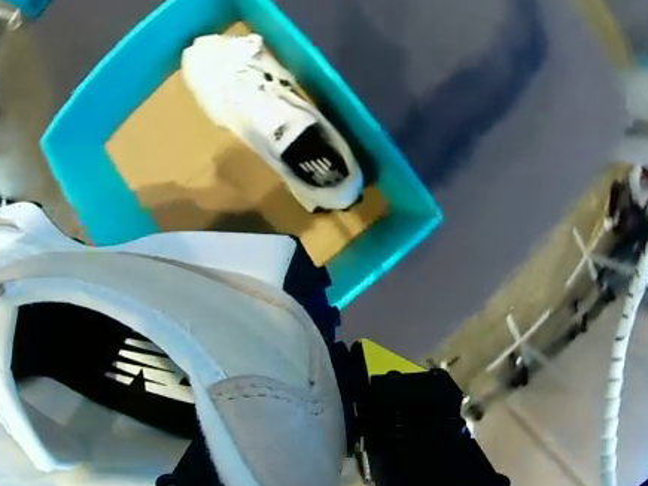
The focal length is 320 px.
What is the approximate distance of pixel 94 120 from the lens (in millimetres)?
310

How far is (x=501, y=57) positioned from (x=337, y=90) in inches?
13.80

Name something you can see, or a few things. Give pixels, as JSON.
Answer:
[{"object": "held shoe", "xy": [242, 379]}]

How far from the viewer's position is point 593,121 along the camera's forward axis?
434 mm

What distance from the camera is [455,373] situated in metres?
1.409

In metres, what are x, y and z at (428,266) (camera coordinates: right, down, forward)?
(0.157, 0.036, 0.459)

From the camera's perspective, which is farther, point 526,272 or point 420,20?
point 526,272

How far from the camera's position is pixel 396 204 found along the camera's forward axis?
0.400 meters

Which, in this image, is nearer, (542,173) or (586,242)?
(542,173)

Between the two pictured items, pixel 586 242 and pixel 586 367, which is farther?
pixel 586 242

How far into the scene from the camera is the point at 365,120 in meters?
0.276

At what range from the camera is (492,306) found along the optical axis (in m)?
1.344

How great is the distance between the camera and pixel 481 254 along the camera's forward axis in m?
0.464

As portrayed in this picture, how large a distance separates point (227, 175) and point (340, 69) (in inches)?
8.49

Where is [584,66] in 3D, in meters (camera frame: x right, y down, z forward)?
(0.547, -0.358, 0.408)

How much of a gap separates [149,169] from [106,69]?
16.7 cm

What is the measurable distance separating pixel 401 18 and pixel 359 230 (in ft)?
1.092

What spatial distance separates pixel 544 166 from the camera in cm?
44.4
